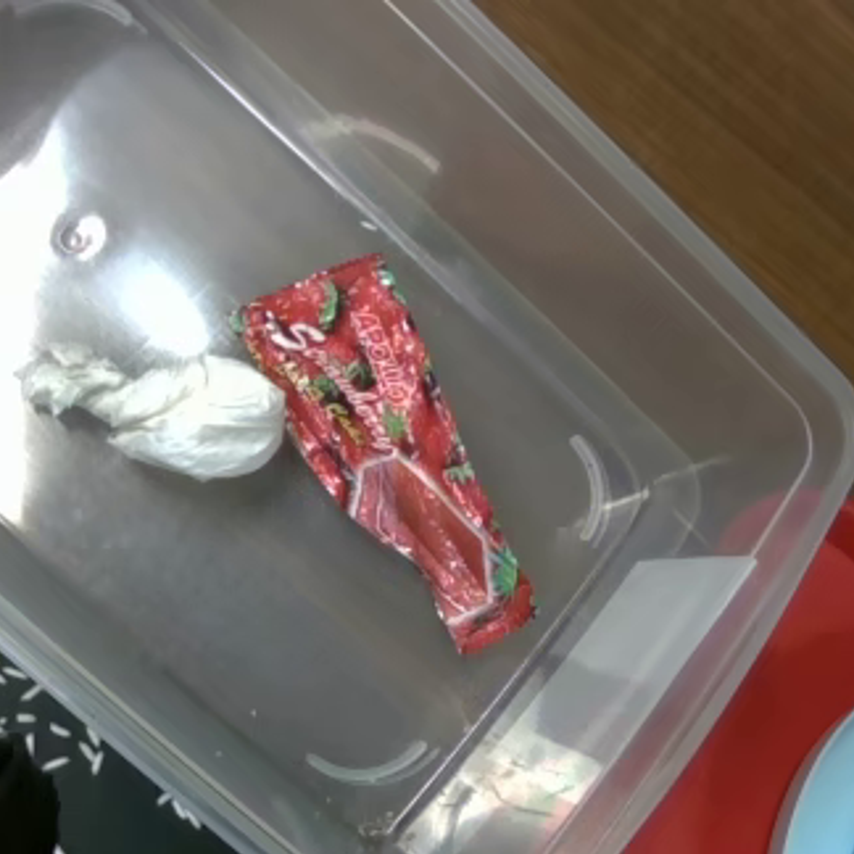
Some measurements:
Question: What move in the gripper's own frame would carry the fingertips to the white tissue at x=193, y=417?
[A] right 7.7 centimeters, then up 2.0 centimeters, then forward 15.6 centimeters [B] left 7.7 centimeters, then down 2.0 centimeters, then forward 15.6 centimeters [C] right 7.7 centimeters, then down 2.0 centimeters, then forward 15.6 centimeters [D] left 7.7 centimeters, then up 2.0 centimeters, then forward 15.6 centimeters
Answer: B

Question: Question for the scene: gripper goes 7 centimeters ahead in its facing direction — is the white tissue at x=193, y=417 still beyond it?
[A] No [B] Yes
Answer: B

